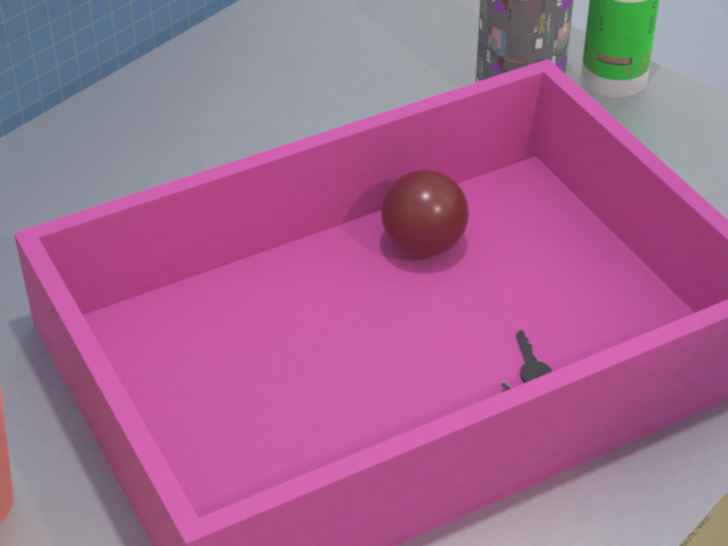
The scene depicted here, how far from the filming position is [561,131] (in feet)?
3.292

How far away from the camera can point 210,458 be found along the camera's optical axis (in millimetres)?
842

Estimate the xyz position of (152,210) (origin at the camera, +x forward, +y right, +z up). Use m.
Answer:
(0.904, -0.130, 0.039)

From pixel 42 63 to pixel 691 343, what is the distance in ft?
2.101

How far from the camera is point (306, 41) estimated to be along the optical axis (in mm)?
1161

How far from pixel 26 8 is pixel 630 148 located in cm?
52.3

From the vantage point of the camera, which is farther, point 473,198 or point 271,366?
point 473,198

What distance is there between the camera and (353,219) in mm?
996

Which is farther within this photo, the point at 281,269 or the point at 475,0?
the point at 475,0

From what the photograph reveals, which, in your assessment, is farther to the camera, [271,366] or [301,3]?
[301,3]

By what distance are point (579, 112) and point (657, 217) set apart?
93 mm

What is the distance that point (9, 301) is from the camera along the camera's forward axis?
3.095 ft

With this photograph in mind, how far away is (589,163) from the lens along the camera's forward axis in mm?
984

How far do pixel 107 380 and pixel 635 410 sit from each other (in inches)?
11.60

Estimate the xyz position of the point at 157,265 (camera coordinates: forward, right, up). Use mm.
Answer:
(934, -131, 5)

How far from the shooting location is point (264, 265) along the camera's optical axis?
963 mm

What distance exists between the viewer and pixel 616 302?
93.5 centimetres
